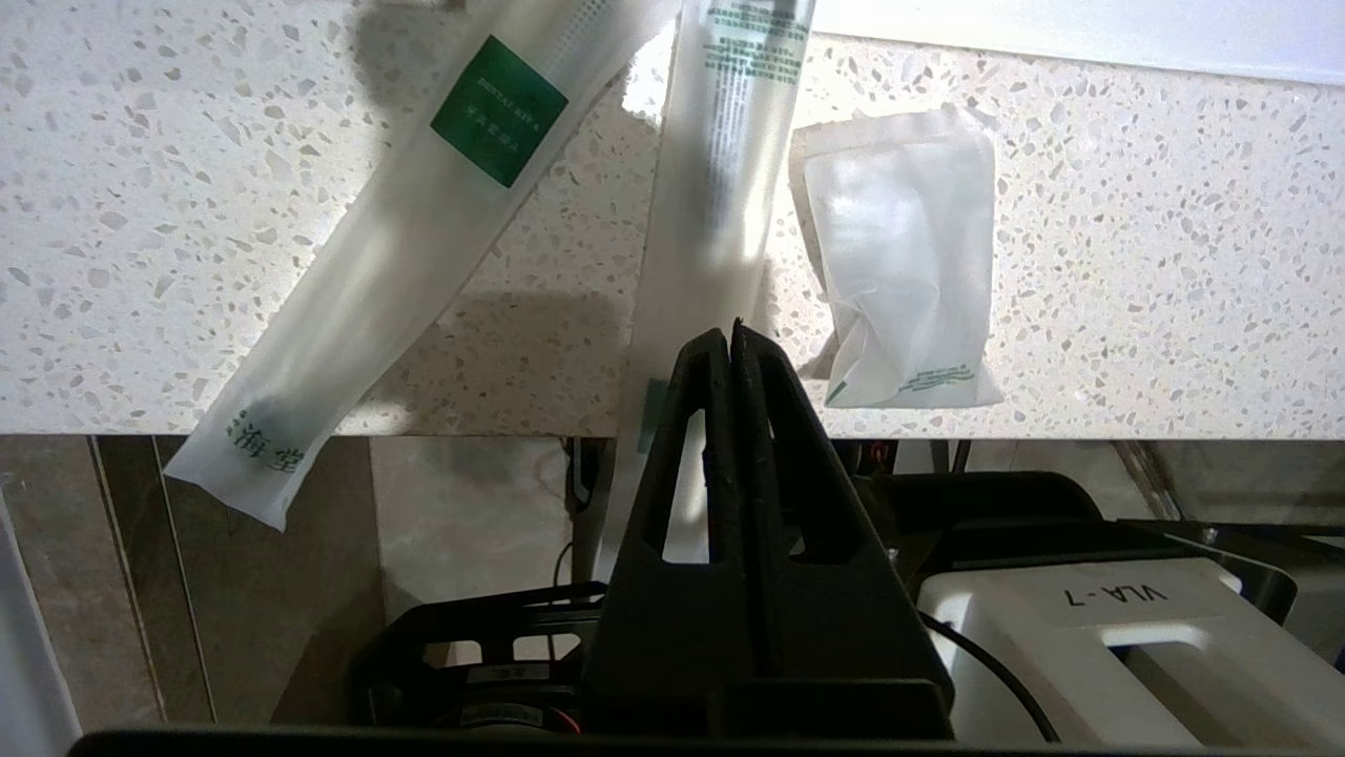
Query: Measure the sachet for me, longest side. Roughly is fine.
Result: At full length, the sachet measures close to 86 millimeters.
Query: So how far away from us is the sachet in this picture? Roughly is fine.
Result: Measured from the camera, the sachet is 196 millimeters away.
Query: depth of the labelled packet
Roughly is fine.
Result: The distance from the camera to the labelled packet is 182 millimeters.
